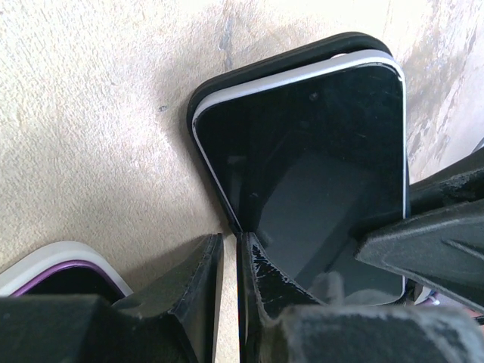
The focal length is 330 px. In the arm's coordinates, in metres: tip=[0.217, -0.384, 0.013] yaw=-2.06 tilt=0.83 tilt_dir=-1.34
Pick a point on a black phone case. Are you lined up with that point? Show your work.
Black phone case: at (319, 51)
Going straight down, the gripper lands at: (220, 233)
Error right in the image ≈ 0.012 m
Error up in the image ≈ 0.079 m
Image right, in the arm's axes = (cos(yaw), sin(yaw)) = (cos(-2.06), sin(-2.06)) = (-0.470, -0.883)
Image up, in the arm's axes = (-sin(yaw), cos(yaw)) = (0.883, -0.470)
Move = error right × image right + error up × image up = 0.012 × (-0.470, -0.883) + 0.079 × (0.883, -0.470) = (0.064, -0.048) m
New position = tip + move = (0.217, -0.384) + (0.064, -0.048) = (0.281, -0.432) m
Distance to move = √(0.064² + (-0.048)²) = 0.080 m
Lined up (within 0.02 m)? 0.080 ≥ 0.02, so no
